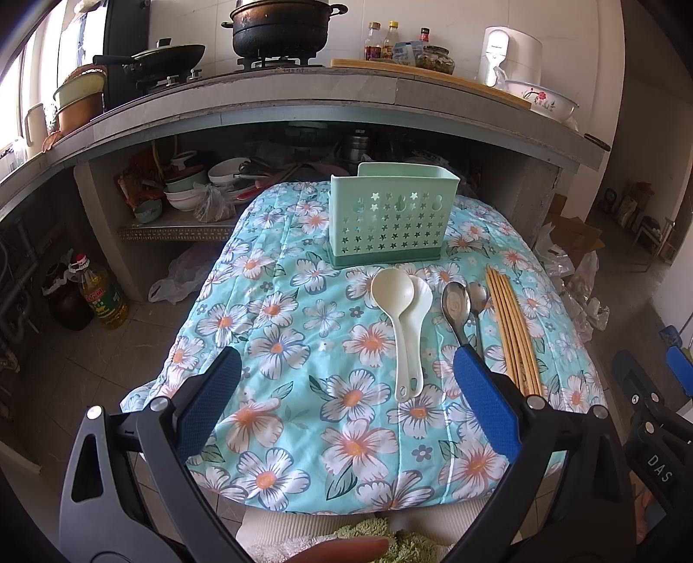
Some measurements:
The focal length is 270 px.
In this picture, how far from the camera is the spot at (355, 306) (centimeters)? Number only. 34.4
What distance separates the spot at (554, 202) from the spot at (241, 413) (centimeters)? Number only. 157.3
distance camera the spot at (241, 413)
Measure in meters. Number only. 0.214
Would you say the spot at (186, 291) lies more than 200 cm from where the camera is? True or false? False
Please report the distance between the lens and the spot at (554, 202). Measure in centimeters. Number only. 107.5
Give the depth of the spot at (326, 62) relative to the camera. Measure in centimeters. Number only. 76.9
